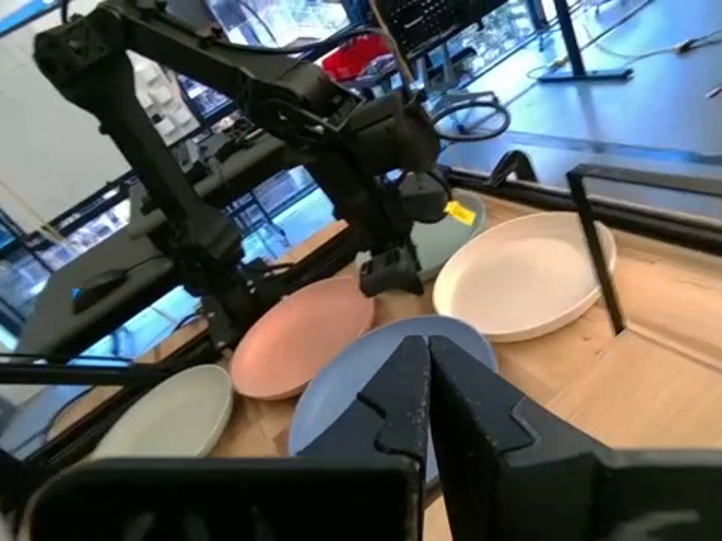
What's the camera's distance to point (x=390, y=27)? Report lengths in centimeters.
218.8 centimeters.
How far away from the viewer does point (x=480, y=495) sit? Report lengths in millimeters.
66 millimeters.
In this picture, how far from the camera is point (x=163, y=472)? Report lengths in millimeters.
36 millimeters.
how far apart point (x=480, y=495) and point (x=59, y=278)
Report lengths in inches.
58.2 inches.
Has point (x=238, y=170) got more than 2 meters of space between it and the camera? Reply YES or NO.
NO.
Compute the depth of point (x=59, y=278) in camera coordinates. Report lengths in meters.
1.304 meters.
